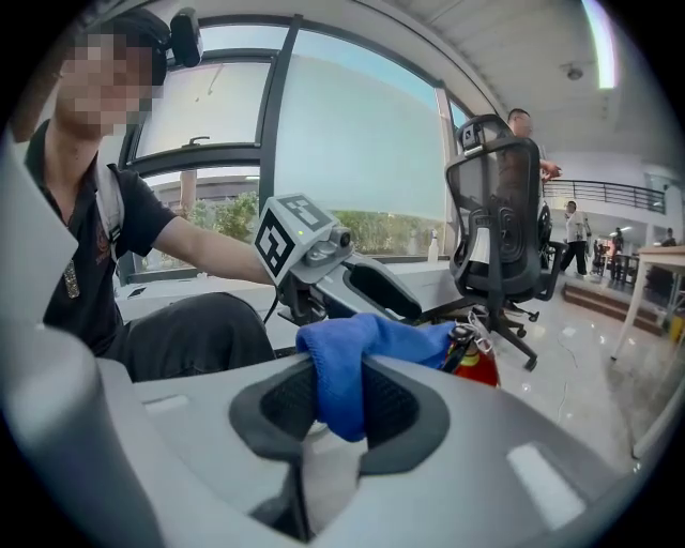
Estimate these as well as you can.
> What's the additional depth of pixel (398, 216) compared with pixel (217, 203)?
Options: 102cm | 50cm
50cm
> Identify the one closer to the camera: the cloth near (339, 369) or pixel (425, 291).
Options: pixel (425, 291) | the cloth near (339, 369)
the cloth near (339, 369)
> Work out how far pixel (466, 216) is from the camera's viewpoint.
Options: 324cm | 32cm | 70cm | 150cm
70cm
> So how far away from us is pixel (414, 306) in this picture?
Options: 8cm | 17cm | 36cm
17cm
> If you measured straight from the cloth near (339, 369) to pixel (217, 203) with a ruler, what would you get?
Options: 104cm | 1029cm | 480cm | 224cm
104cm
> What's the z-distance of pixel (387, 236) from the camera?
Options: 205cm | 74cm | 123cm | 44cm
123cm
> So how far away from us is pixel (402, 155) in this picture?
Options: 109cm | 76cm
109cm
